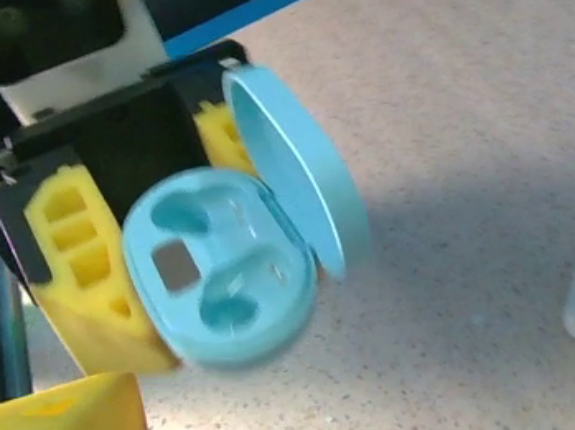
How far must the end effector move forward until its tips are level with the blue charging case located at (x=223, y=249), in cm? The blue charging case located at (x=223, y=249): 6.4 cm.
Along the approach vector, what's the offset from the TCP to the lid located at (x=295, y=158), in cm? 6.7 cm in the pointing direction.
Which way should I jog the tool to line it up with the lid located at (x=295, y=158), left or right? Pretty sure it's left.
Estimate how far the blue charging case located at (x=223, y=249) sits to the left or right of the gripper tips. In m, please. It comes to 0.037 m left.
